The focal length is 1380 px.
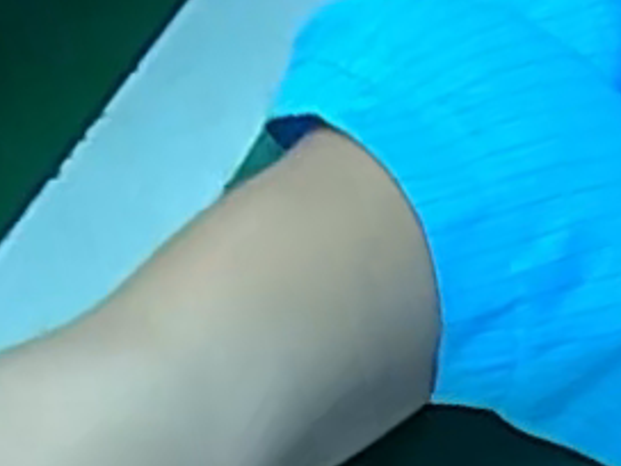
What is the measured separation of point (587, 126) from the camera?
9.77 inches

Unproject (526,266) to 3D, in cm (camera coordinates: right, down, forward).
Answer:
(3.7, 0.6, 23.5)

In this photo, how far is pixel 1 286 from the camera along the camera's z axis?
35.7 cm

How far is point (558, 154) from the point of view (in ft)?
0.795

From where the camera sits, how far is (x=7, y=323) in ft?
1.154

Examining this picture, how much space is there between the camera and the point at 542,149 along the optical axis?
0.242 metres

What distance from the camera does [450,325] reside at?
0.235m

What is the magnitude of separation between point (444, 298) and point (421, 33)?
57mm

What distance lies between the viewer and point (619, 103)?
0.846 feet

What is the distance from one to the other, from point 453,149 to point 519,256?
2.2cm

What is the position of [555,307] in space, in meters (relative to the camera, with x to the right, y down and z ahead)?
(0.043, 0.013, 0.239)

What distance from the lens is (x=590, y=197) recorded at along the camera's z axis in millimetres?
241

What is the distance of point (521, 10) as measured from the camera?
0.264 meters

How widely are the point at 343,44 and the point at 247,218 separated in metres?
0.065

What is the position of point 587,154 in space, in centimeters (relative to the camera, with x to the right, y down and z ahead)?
(4.9, -1.4, 24.5)
